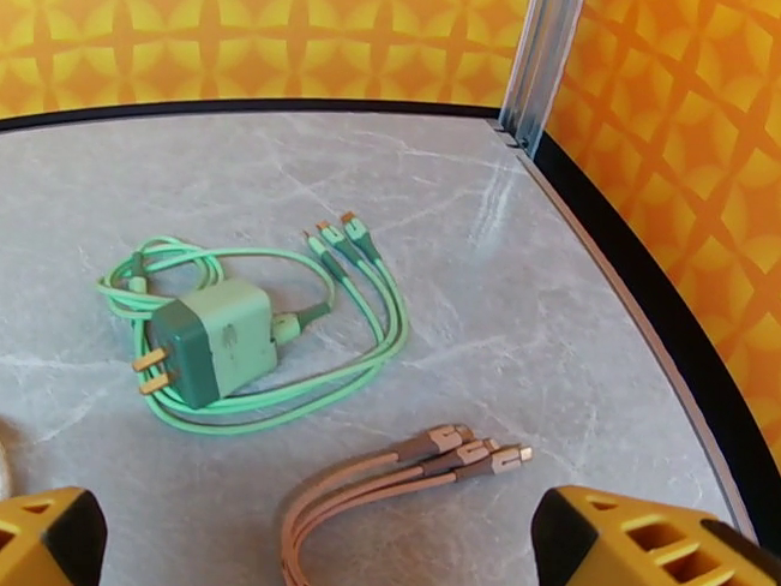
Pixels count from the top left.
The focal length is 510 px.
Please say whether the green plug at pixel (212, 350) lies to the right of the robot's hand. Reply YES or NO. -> NO
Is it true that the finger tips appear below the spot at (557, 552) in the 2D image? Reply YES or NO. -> NO
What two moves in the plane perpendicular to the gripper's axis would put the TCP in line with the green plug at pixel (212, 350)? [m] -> left by 0.04 m, down by 0.03 m
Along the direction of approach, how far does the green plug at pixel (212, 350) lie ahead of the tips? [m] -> 0.09 m
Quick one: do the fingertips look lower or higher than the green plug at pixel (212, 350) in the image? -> lower
